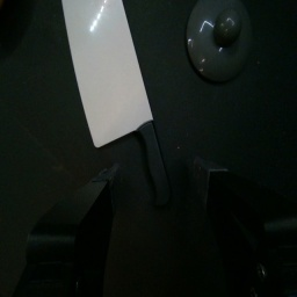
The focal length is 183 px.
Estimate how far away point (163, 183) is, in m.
0.157
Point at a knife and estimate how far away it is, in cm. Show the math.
Position in the image: (121, 95)
Opposite edges: (85, 109), (145, 93)
Size in the image = √((145 − 85)² + (109 − 93)²) = 62 px
Real size ≈ 5.3 cm
Depth = focal length × real size ÷ size in the image = 183 × 5.3 ÷ 62 = 15.6 cm
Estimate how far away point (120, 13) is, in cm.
15.3
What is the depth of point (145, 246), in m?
0.161
